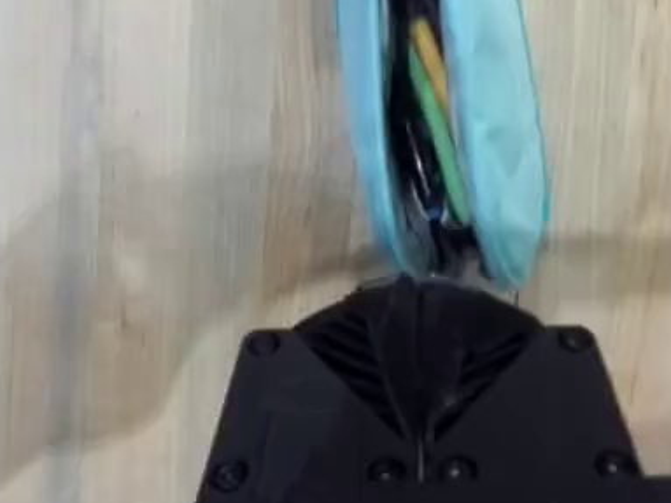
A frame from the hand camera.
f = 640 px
Depth-wise, how much farther is pixel (165, 309) than pixel (496, 272)?
A) 55 millimeters
B) 193 millimeters
C) 103 millimeters
D) 361 millimeters
Answer: C
Depth-wise, how much farther is pixel (42, 433) than pixel (649, 318)?
A) 37 millimeters
B) 100 millimeters
C) 164 millimeters
D) 61 millimeters
Answer: D
Which of the two, pixel (493, 230) or pixel (626, 298), is further from the camera?
A) pixel (493, 230)
B) pixel (626, 298)
Answer: B
